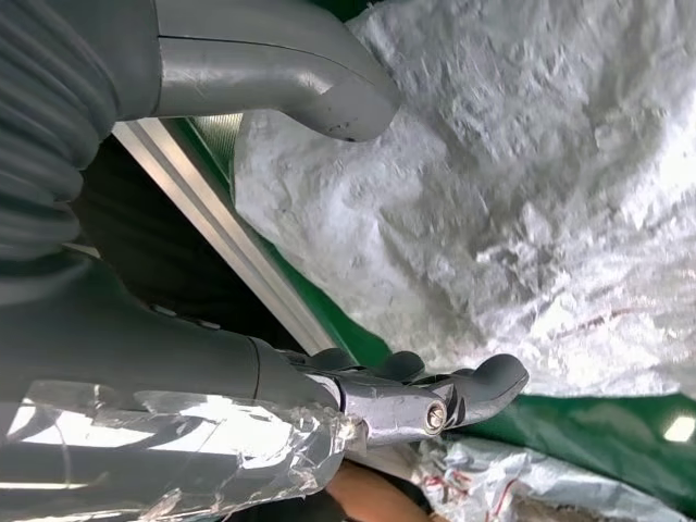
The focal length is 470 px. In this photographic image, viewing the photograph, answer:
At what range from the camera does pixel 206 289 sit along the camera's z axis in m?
0.921

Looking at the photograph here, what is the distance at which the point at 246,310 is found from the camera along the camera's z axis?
2.952 ft

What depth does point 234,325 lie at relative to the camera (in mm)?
906

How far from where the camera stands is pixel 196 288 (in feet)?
3.040
